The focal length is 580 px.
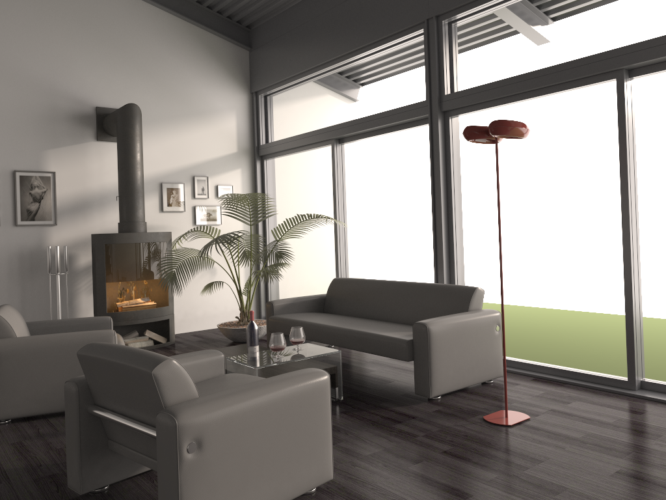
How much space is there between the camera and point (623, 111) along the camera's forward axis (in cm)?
395

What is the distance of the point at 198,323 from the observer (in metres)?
7.19

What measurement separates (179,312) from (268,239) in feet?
4.89

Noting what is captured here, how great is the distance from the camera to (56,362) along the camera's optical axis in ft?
12.6

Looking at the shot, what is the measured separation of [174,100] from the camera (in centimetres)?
708

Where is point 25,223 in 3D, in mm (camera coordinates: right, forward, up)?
(-3216, 6019, 42)

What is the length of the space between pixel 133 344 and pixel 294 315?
1915 millimetres

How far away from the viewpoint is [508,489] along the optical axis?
257 cm

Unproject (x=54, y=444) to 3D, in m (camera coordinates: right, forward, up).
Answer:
(-1.61, 3.34, -1.25)

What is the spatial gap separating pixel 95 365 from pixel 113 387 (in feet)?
0.43

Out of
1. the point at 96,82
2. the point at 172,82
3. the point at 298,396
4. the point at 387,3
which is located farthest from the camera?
the point at 172,82

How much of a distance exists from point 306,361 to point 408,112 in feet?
8.58

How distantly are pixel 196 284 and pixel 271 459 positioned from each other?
505cm

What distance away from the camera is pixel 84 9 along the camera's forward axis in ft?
21.2

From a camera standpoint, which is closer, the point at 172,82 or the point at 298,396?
the point at 298,396

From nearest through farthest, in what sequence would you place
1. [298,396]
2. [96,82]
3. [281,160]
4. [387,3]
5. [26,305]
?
[298,396], [387,3], [26,305], [96,82], [281,160]

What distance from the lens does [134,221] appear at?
6.08 m

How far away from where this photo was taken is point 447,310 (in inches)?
178

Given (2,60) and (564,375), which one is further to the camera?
(2,60)

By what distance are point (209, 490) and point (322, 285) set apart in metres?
6.27

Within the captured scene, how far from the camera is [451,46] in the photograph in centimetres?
523

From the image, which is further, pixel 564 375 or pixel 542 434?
pixel 564 375

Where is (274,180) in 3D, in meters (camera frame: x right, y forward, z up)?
(-0.80, 7.82, 0.65)
